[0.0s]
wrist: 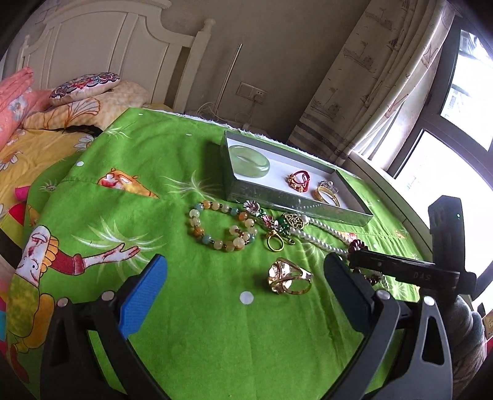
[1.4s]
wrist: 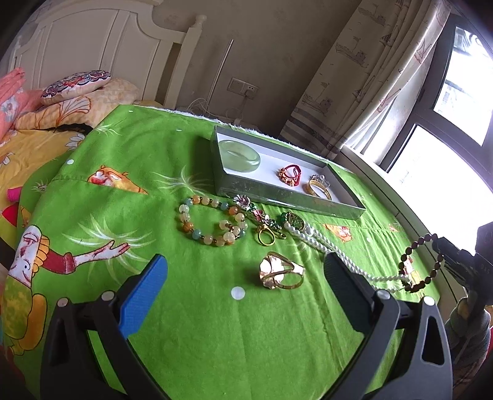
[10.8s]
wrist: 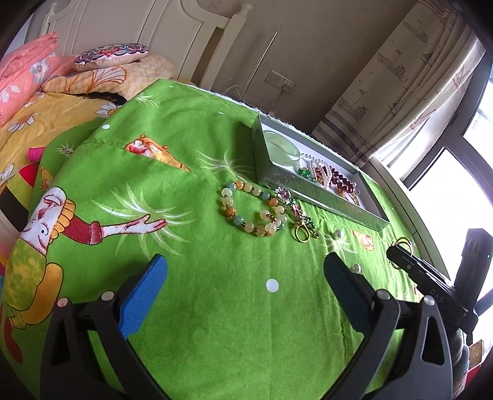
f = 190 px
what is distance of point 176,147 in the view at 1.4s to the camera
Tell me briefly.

Somewhere near 0.272 metres.

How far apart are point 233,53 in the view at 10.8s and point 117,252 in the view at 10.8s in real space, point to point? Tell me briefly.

Best guess: 1.074 metres.

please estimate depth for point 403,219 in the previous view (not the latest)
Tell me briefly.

Estimated at 0.467 metres.

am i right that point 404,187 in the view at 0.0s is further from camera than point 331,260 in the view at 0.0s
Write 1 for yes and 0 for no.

1

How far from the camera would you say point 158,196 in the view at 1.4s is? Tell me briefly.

The depth is 0.183 metres.

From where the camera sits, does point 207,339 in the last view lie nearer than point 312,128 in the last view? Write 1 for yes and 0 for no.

1

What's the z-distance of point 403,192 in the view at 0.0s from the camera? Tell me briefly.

That's 0.565 metres.

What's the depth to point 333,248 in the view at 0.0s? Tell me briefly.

Somewhere near 0.231 metres.

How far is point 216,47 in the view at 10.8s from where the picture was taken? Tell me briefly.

I'd say 0.723 metres.

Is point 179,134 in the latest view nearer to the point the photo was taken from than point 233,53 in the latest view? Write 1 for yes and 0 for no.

1

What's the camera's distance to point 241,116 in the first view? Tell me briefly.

Depth: 1.066 metres.

